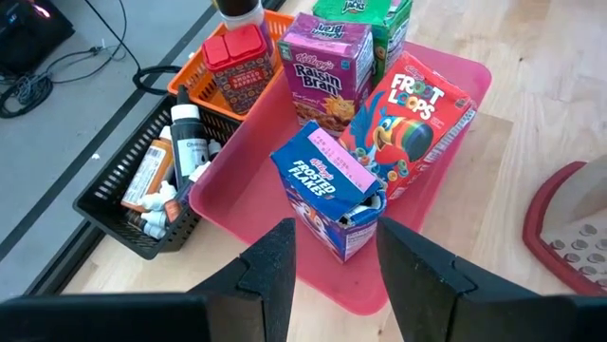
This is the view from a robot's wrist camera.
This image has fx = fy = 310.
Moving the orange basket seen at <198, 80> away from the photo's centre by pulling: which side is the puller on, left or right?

Left

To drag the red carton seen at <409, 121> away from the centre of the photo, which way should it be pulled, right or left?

Right

